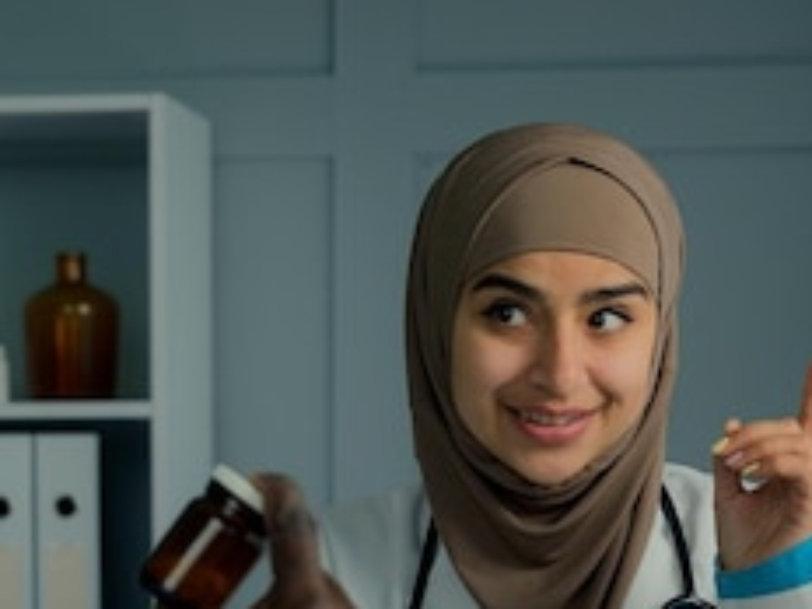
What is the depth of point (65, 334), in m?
3.578
